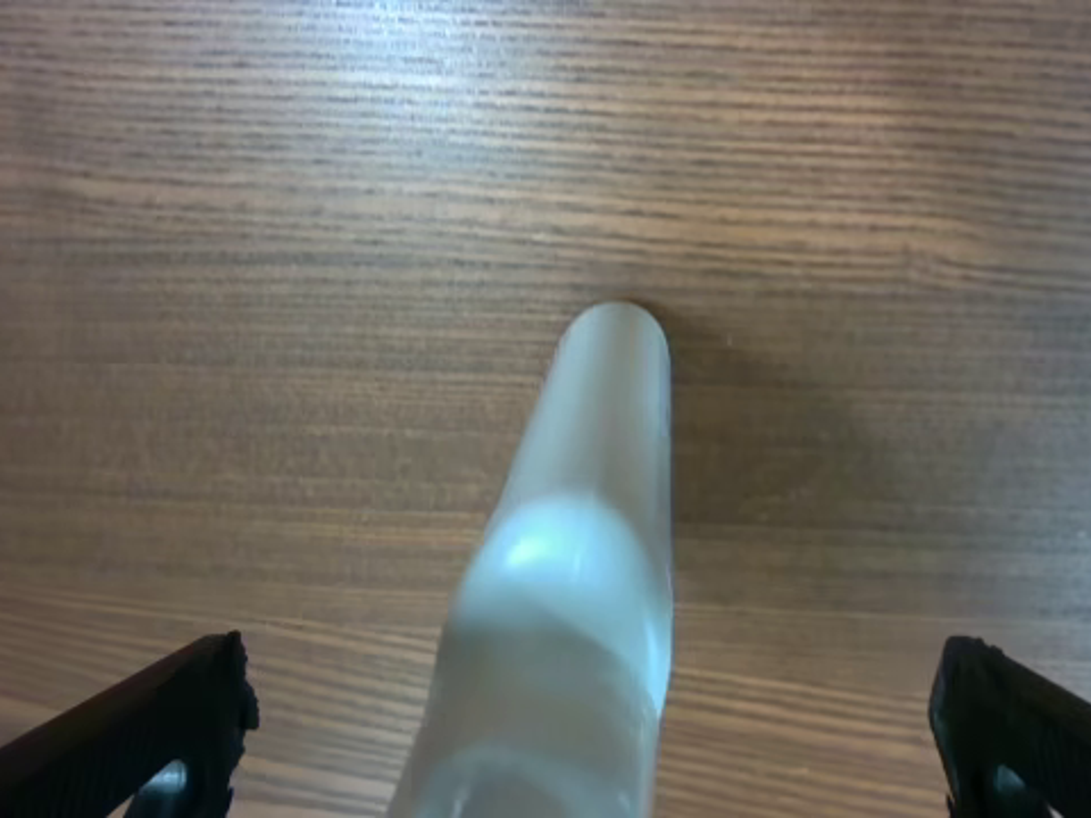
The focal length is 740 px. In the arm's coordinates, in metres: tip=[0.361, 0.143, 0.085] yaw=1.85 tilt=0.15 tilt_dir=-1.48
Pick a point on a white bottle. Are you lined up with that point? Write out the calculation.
White bottle: at (535, 748)
Spot straight below the gripper: (588, 671)
Error right in the image ≈ -0.002 m
Error up in the image ≈ 0.006 m, after correcting for the viewing angle (in raw pixels, the point is below the landing spot)
Image right, in the arm's axes = (cos(yaw), sin(yaw)) = (cos(1.85), sin(1.85)) = (-0.276, 0.961)
Image up, in the arm's axes = (-sin(yaw), cos(yaw)) = (-0.961, -0.276)
Move = error right × image right + error up × image up = -0.002 × (-0.276, 0.961) + 0.006 × (-0.961, -0.276) = (-0.005, -0.004) m
Target = tip + move = (0.361, 0.143) + (-0.005, -0.004) = (0.356, 0.139) m
Length of the move = √((-0.005)² + (-0.004)²) = 0.006 m
Lined up (within 0.02 m)? 0.006 < 0.02, so yes
